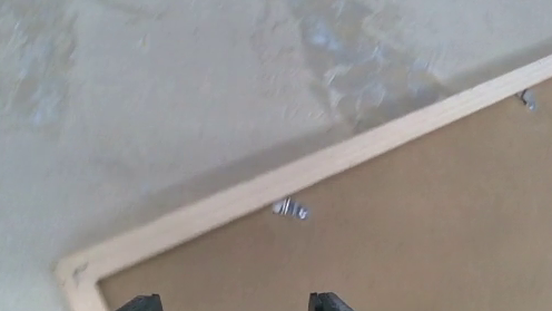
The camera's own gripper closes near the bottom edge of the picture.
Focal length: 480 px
What's the z-distance of the small metal clip at x=288, y=207 from the camera?
=> 26.6 cm from the camera.
Can you confirm the small metal clip at x=288, y=207 lies to the right of the end effector? Reply YES or NO.
=> YES
